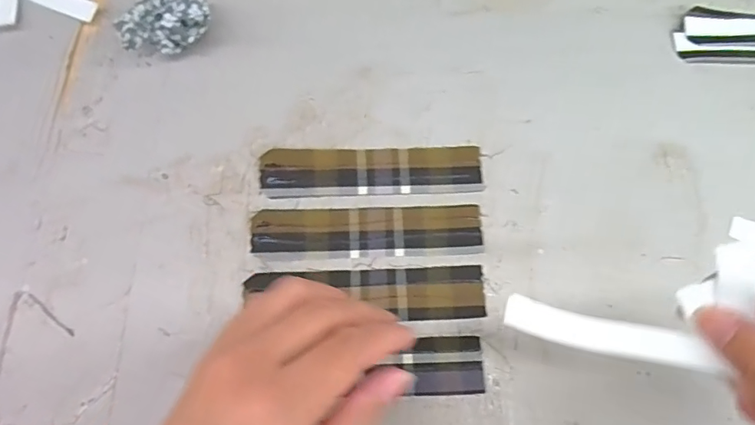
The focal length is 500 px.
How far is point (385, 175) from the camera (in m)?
0.321
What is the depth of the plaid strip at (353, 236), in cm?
31.2
